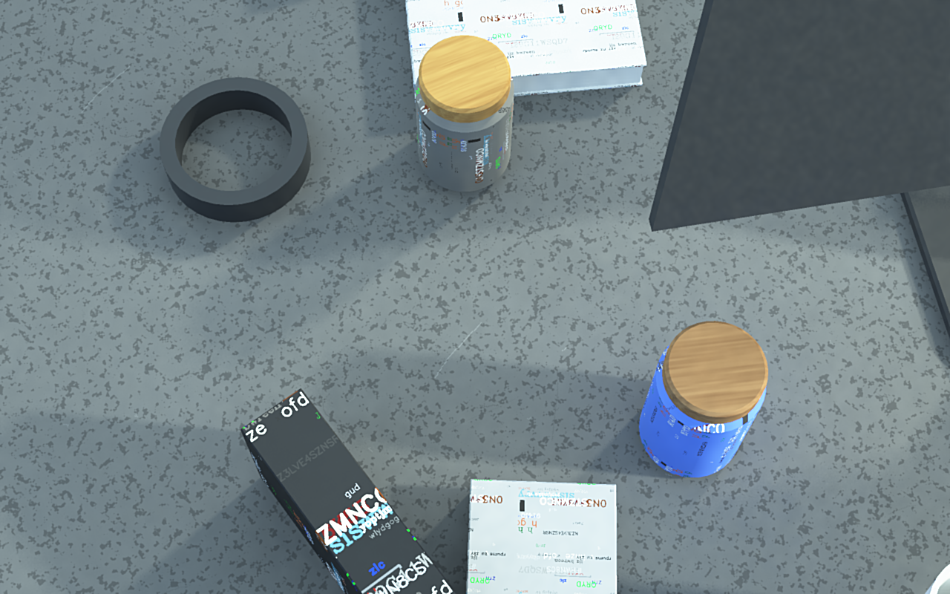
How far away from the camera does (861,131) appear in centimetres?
73.5

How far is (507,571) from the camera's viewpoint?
813 mm

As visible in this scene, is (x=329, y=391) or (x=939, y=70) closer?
(x=939, y=70)

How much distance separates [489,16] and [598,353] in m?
0.25

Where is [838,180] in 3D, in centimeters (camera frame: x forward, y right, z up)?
(78.3, 19.9, 6.4)

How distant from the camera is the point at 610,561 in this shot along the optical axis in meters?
0.82

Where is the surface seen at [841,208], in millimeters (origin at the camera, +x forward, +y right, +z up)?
(943, 242, 58)

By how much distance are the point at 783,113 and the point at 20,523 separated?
0.50 meters

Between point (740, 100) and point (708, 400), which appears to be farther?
point (708, 400)

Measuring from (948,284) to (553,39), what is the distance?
0.30 m

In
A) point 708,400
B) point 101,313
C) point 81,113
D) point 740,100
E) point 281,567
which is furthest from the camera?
point 81,113

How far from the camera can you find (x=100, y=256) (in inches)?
36.34

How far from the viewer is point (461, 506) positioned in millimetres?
856

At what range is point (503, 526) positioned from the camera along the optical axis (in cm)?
82.4

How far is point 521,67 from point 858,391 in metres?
0.30

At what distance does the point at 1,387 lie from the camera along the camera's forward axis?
34.85 inches

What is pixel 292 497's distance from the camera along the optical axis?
0.77 meters
